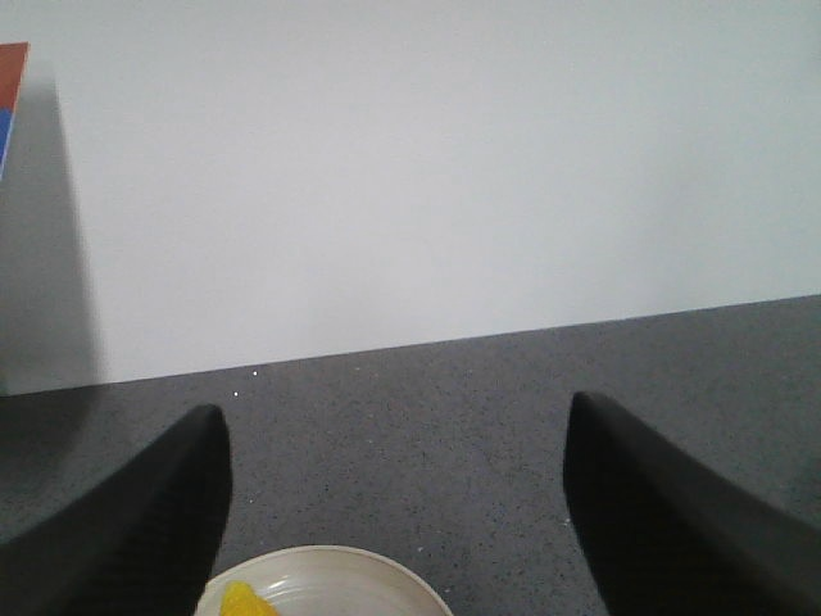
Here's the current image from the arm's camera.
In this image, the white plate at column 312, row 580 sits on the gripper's left.
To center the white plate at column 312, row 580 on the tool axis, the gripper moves 46 mm left and 242 mm down.
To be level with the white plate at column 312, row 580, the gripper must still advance 196 mm.
